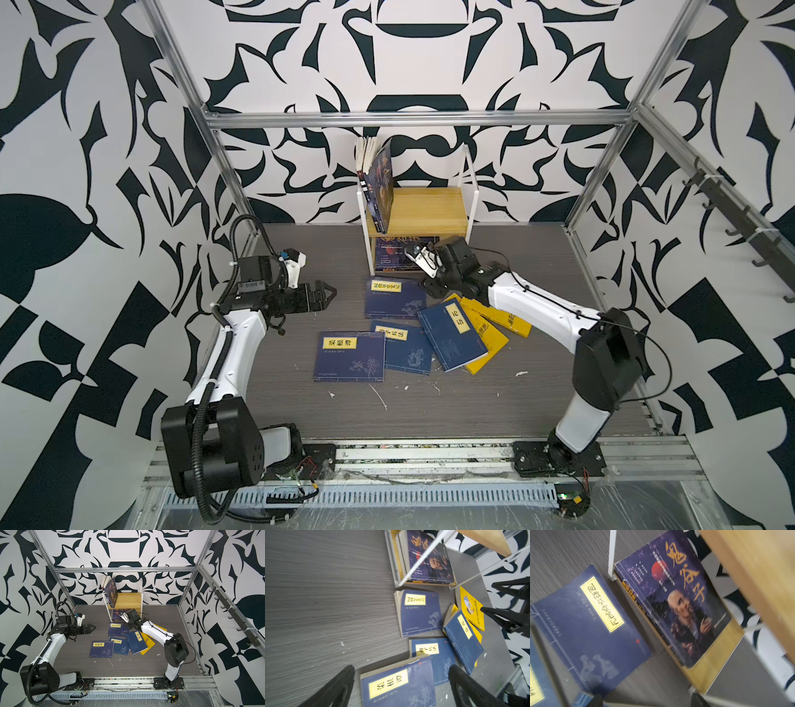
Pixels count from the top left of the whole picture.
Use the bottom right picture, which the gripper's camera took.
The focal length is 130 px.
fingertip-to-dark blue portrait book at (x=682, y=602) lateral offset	right: 7 cm
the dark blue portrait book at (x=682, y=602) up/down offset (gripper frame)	up: 1 cm
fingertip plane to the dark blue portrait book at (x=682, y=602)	17 cm
